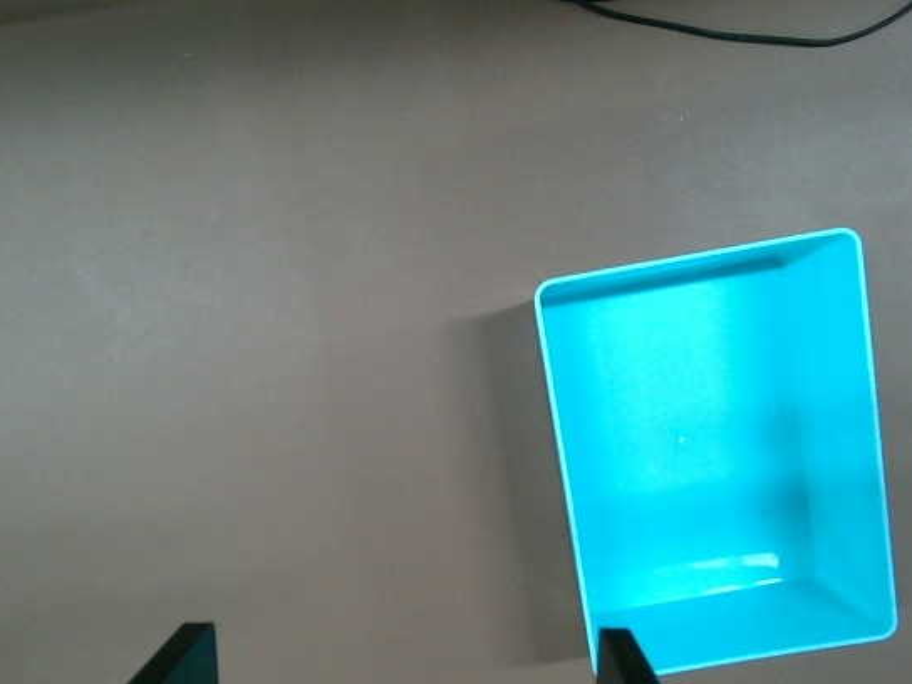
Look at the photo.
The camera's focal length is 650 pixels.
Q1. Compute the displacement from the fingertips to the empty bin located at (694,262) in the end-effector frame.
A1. right: 19.5 centimetres, then up: 12.9 centimetres, then forward: 34.4 centimetres

